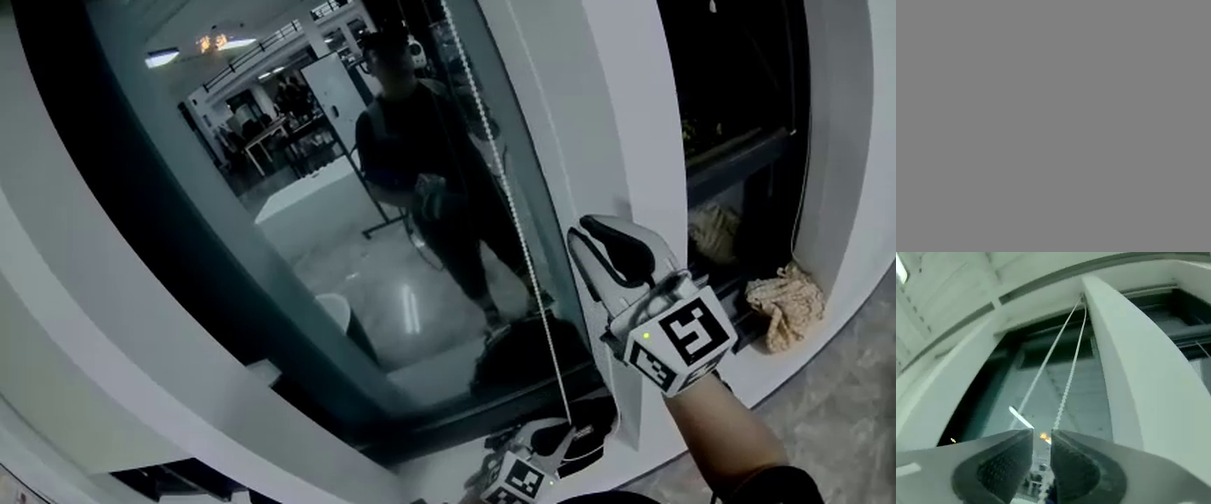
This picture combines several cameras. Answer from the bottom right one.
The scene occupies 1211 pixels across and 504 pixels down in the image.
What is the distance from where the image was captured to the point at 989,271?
0.994 m

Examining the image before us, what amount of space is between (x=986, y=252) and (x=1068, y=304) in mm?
1092

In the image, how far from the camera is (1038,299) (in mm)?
1021

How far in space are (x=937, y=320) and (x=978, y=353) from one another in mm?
1710

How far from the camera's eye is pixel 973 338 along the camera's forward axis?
771 millimetres

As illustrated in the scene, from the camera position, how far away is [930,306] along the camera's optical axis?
52.29 inches

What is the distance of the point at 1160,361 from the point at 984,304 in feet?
5.143

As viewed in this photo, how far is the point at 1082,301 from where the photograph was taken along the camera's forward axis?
95.5 cm

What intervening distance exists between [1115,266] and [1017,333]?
1.087 metres

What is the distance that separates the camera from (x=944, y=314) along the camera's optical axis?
4.731ft

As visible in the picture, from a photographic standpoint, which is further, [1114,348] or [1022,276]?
[1022,276]

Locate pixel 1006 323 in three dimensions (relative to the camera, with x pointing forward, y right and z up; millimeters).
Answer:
(1128, -452, 528)

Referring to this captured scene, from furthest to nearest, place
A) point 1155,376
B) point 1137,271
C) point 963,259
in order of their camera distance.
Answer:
point 963,259
point 1137,271
point 1155,376

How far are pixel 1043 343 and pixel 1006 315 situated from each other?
1.544ft

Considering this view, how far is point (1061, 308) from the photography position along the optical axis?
96.7 cm

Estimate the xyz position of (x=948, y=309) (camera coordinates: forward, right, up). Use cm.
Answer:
(138.0, -153.1, 98.2)

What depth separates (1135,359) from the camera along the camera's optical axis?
16.0 cm

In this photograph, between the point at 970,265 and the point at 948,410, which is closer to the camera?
the point at 948,410

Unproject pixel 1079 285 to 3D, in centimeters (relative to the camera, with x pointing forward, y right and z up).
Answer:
(90.2, 22.3, 75.0)

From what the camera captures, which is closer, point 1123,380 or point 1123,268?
point 1123,380

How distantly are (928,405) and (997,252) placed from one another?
4.924 feet

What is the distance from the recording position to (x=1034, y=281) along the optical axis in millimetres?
1057

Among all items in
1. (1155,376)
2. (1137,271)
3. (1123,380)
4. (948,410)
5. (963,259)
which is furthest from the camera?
(963,259)
